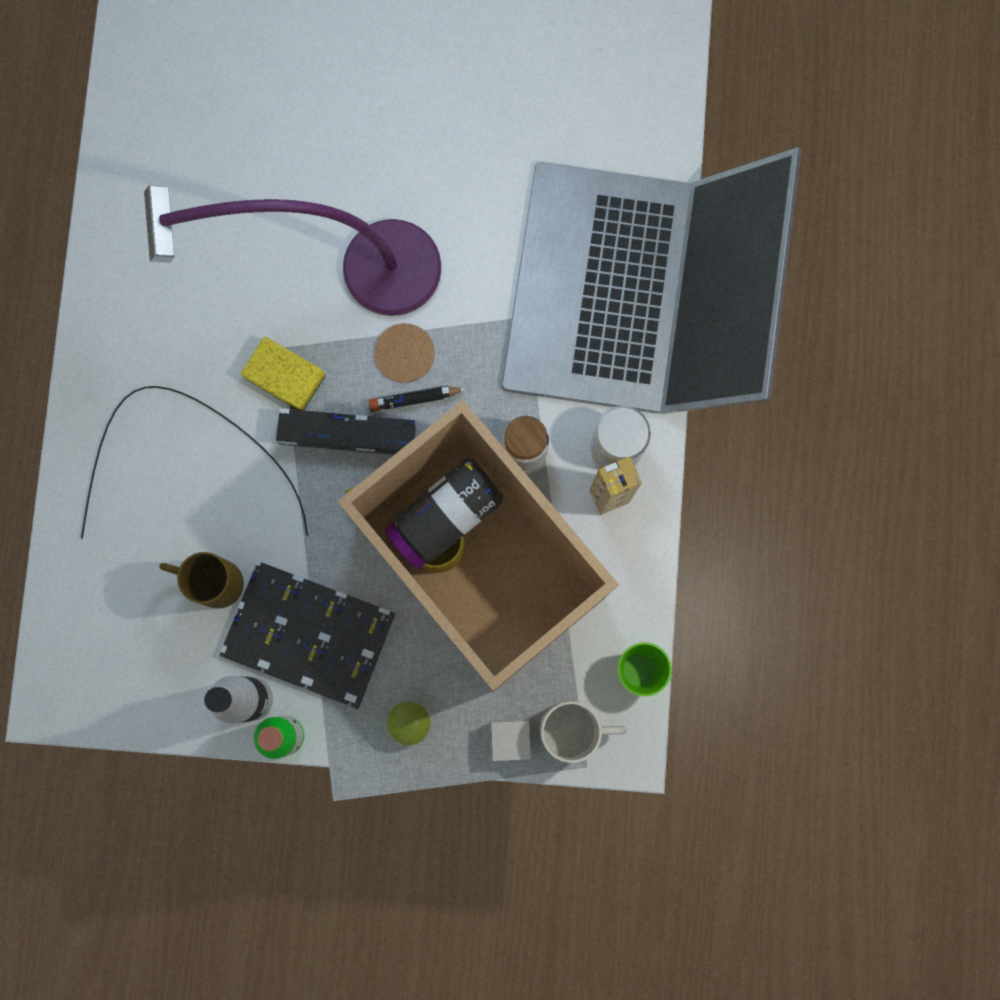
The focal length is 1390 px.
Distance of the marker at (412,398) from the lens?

About 1.94 m

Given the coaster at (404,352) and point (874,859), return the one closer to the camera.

The coaster at (404,352)

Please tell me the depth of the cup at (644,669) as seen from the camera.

About 1.90 m

